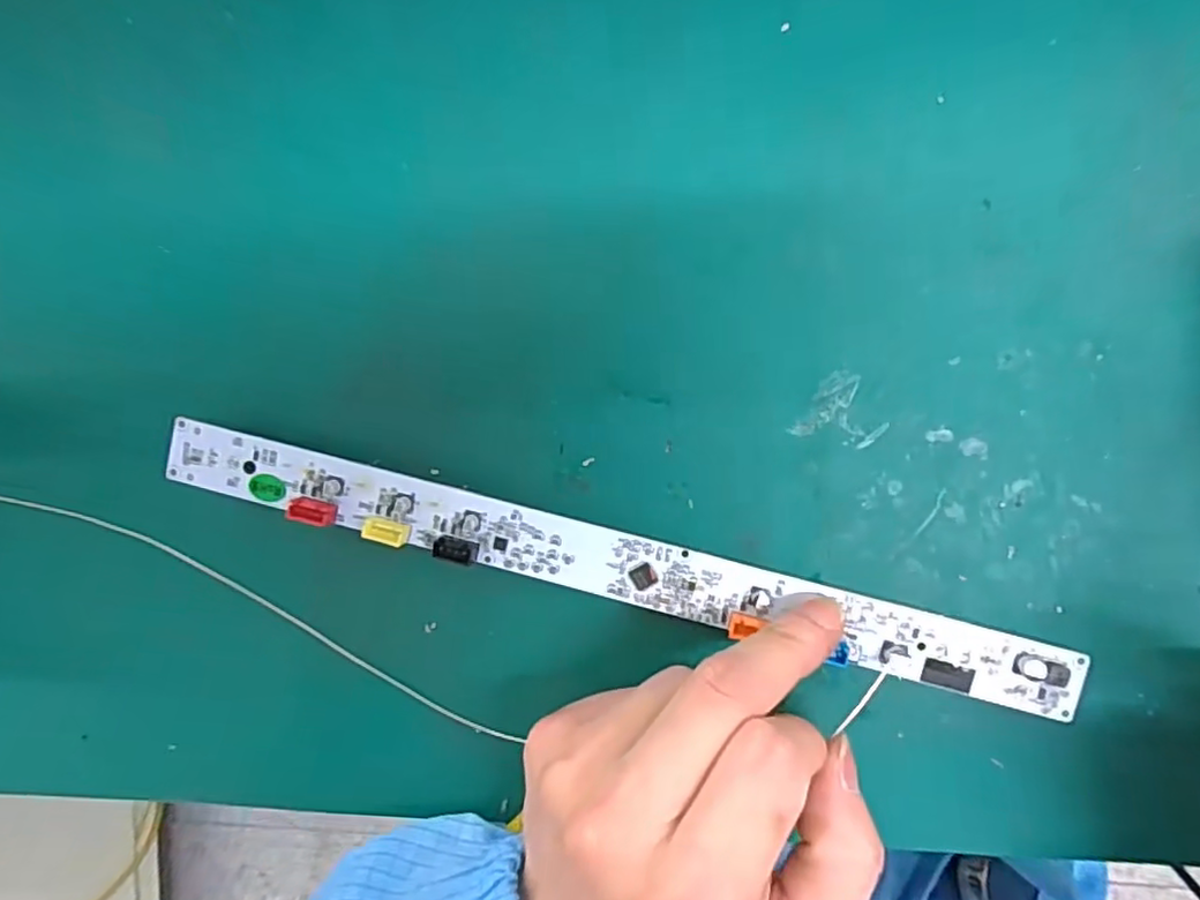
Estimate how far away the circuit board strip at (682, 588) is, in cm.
21.7
